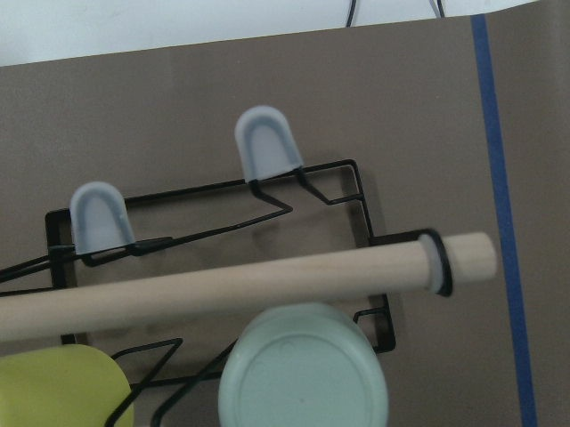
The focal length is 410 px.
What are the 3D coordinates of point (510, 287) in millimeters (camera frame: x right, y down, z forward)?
(156, 50, 285)

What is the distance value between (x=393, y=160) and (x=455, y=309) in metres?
0.113

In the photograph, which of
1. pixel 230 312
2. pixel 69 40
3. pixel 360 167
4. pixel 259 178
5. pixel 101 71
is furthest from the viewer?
pixel 69 40

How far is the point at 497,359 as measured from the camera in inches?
11.09

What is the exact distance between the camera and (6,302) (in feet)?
0.412

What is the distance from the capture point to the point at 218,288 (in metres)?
0.120

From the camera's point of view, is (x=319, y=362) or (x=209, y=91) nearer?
(x=319, y=362)

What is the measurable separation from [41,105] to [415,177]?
292 millimetres

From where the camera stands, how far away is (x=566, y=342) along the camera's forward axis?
27.9 centimetres

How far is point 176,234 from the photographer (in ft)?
1.002

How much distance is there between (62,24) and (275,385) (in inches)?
18.06

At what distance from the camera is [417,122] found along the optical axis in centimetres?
29.9

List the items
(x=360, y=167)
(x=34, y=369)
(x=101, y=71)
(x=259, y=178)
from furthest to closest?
1. (x=101, y=71)
2. (x=360, y=167)
3. (x=34, y=369)
4. (x=259, y=178)

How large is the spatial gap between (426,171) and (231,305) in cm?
21.8

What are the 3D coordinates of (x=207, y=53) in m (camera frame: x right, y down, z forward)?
(-0.059, -0.123, 0.316)

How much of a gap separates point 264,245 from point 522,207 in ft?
0.599

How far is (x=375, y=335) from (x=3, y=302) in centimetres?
22.8

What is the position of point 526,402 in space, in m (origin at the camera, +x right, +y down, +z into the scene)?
(0.163, 0.127, 0.278)

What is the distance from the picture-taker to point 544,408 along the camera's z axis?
27.7cm

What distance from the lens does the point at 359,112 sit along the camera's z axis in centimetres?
30.3

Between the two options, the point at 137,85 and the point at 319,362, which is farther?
the point at 137,85

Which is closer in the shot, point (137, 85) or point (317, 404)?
point (317, 404)

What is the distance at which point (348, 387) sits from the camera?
0.455ft
